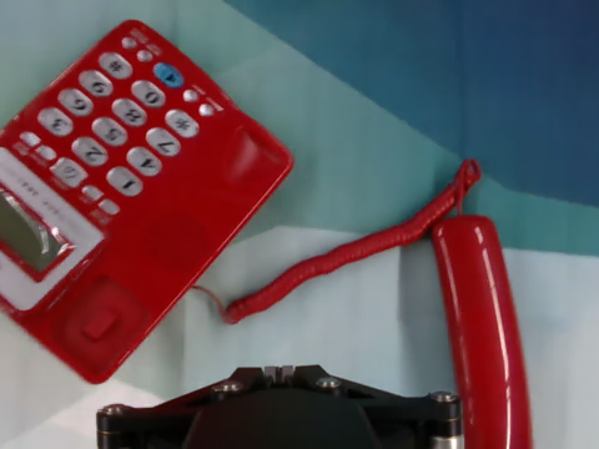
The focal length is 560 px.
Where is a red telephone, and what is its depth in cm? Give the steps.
Pixel: (105, 197)
Edges: (2, 308), (212, 81)
Apparent span = sqrt((212 - 2)^2 + (308 - 81)^2) = 309 px
Real span: about 20.2 cm
Distance = focal length * real span / apparent span = 560 * 20.2 / 309 = 36.6 cm
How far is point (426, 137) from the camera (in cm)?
42.3
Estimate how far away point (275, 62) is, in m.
0.423
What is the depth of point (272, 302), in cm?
40.5
